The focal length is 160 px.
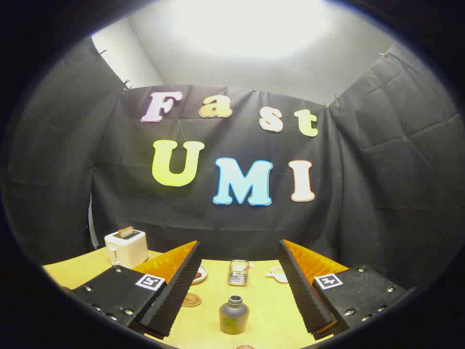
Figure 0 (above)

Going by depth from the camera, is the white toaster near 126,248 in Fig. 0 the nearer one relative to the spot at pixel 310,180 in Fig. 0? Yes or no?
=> yes
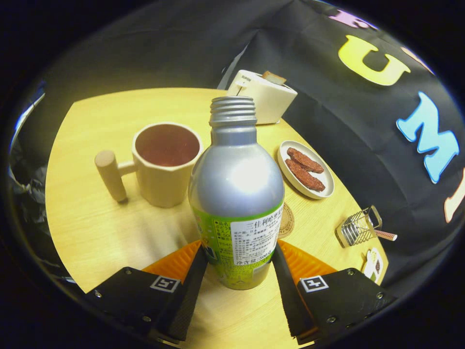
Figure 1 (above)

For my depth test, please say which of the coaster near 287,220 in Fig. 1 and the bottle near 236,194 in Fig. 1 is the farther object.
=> the coaster
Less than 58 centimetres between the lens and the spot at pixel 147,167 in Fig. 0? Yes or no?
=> no
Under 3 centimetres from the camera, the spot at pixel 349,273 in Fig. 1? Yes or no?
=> no
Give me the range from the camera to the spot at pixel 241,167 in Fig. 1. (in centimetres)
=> about 8.0 centimetres
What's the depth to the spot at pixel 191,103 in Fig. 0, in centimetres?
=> about 102.2 centimetres
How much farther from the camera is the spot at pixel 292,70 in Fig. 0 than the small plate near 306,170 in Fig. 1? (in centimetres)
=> 90.6 centimetres
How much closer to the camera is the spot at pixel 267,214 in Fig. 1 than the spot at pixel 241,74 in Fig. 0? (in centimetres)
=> 132.8 centimetres
